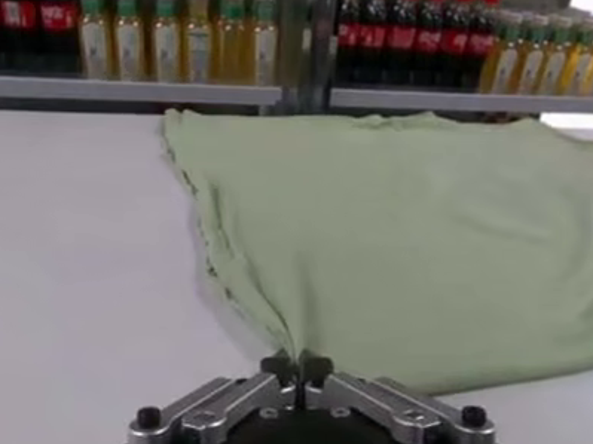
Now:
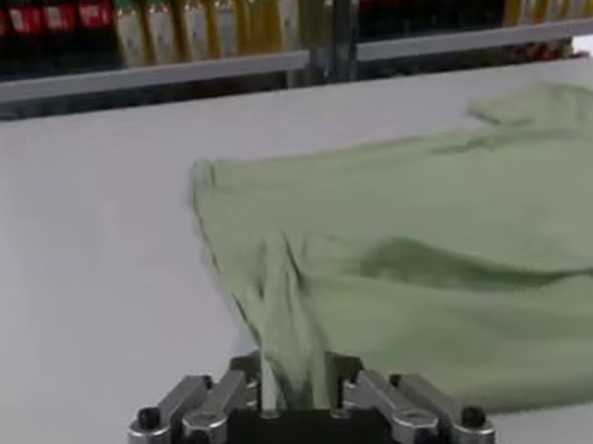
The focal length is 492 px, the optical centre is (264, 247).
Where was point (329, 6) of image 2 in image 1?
[306, 48]
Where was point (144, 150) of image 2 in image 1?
[65, 160]
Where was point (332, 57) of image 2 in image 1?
[305, 98]
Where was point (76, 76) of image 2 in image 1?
[29, 78]
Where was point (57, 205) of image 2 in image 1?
out of view
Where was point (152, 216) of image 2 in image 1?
[46, 238]
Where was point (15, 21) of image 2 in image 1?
out of view
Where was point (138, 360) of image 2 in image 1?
out of view
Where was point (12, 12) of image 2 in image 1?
out of view
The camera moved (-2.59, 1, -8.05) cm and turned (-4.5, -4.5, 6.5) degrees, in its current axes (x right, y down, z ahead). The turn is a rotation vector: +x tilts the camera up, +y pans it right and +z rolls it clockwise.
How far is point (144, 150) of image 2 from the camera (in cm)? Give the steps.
Same point in image 1: (65, 160)
Lens distortion: small
Corrected for the turn = (65, 160) rotated by (4.5, 4.5, -6.5) degrees = (95, 144)
Shift in x = 95 - 144 = -49 px
Pixels from centre = 95 - 264 = -169 px
Depth = (focal length × move right - pixels from centre × move ahead) / shift = (492 × (-2.59) - (-169) × (-8.05)) / (-49) = (-1274.28 - 1360.45) / (-49) = -2634.73 / (-49) = 53.8 cm
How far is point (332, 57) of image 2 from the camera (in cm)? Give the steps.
Same point in image 1: (305, 98)
Lens distortion: small
Corrected for the turn = (305, 98) rotated by (4.5, 4.5, -6.5) degrees = (326, 47)
Shift in y = 47 - 57 = -10 px
Pixels from centre = 47 - 247 = -200 px
Depth = (focal length × move down - pixels from centre × move ahead) / shift = (492 × 1 - (-200) × (-8.05)) / (-10) = (492 - 1610) / (-10) = -1118 / (-10) = 111.8 cm
